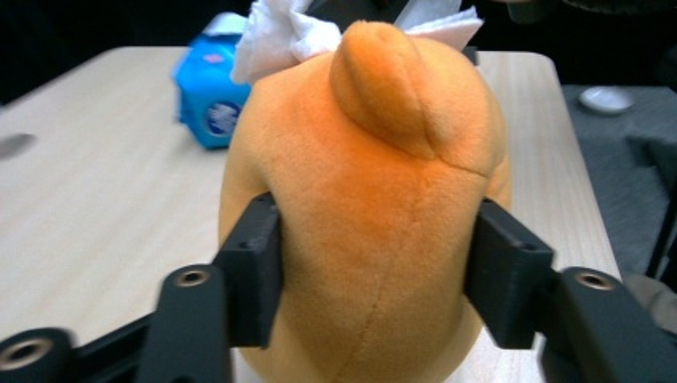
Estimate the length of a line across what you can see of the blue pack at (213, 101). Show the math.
Real span: about 10.0 cm
Edge pixels: (208, 26), (216, 147)
Span in pixels = sqrt((216 - 208)^2 + (147 - 26)^2) = 121 px
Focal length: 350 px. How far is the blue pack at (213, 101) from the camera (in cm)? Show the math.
Distance = focal length * real span / span in pixels = 350 * 10.0 / 121 = 28.9 cm
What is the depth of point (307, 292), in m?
0.08
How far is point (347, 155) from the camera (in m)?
0.08
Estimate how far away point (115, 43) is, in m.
1.20
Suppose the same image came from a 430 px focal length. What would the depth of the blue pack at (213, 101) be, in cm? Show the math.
Distance = focal length * real span / span in pixels = 430 * 10.0 / 121 = 35.5 cm
